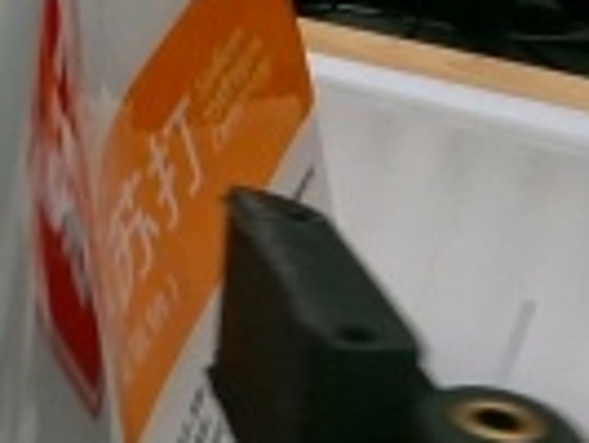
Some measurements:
Q: Give me the depth of pixel (551, 166). (Unit: m)
A: about 0.193 m
Q: So how far away from us is pixel (586, 307) in this picture in m?
A: about 0.200 m
Q: Which of pixel (476, 374) and pixel (352, 6) is at the greater distance from the camera?
A: pixel (352, 6)
Q: Need depth of pixel (400, 174) from the camera. (Unit: m)
A: about 0.201 m
Q: I want to know how far pixel (586, 321) is from the camera. (Unit: m)
A: about 0.201 m
Q: Looking at this photo, what's the depth of pixel (555, 15) in m?
A: about 1.980 m
